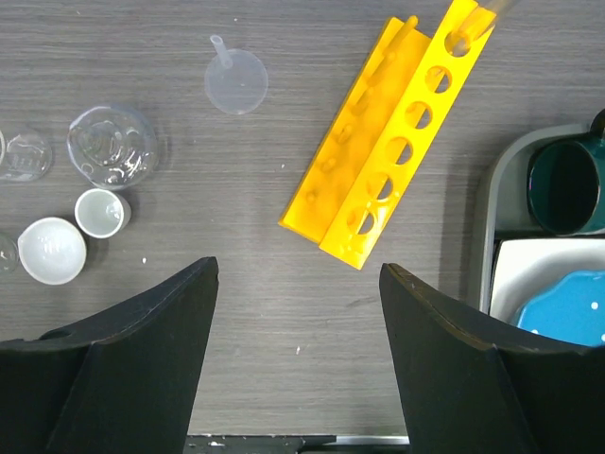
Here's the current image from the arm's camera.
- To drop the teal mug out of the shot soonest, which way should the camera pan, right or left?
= left
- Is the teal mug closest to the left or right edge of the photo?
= right
